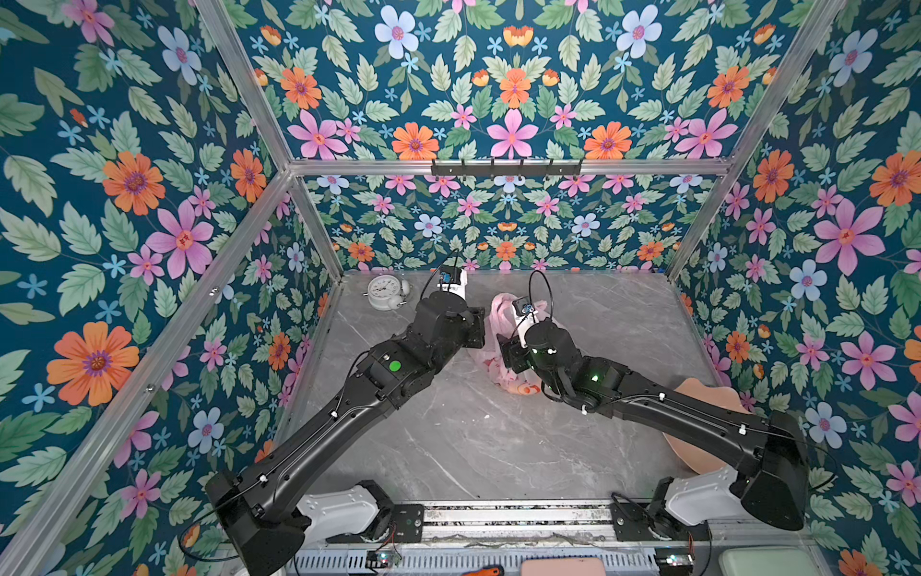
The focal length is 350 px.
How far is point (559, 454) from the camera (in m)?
0.852
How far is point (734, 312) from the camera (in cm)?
97.7
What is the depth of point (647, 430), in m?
0.889
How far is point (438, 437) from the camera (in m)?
0.879
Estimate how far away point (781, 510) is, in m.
0.427
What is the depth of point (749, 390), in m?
0.926
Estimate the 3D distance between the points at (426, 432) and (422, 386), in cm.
44.8
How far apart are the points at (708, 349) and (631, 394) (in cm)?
75.1
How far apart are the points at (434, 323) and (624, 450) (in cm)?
64.5
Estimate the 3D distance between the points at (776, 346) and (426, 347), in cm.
85.2
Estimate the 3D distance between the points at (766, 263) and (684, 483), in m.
0.584
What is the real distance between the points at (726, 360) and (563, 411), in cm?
50.7
